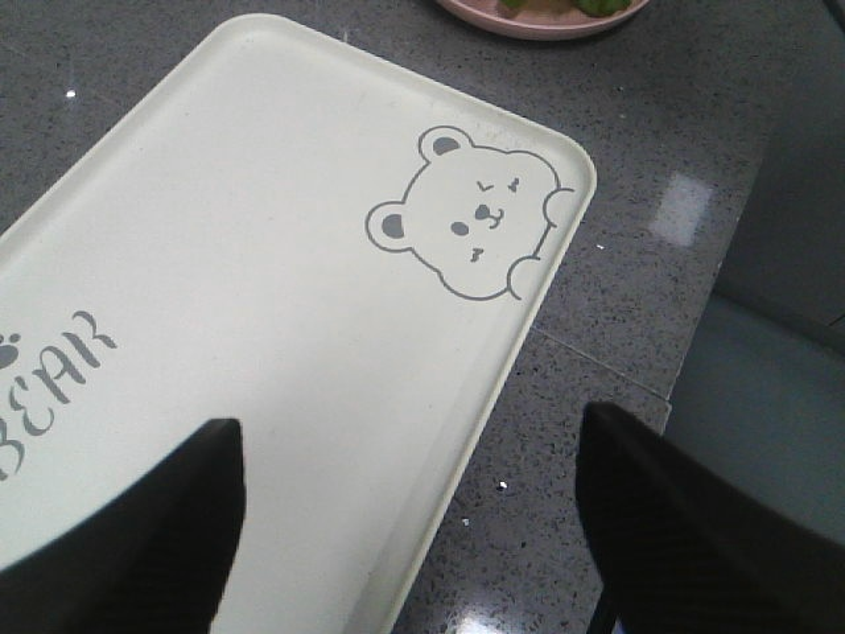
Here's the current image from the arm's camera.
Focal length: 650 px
(1) Give me the in-plane correction for aiming the gripper at the pink plate located at [535, 23].
Solution: Right 3.8 in, then up 3.0 in.
(2) Where's the tray located at [309, 247] relative to the claw, left or right?
Solution: Left.
(3) how far ahead along the gripper direction is the pink plate located at [535, 23]
Solution: 15.5 in.
(4) If the hand keeps moving straight where it points, how far until the fingertips are level with the tray located at [309, 247]?
Solution: 9.8 in.
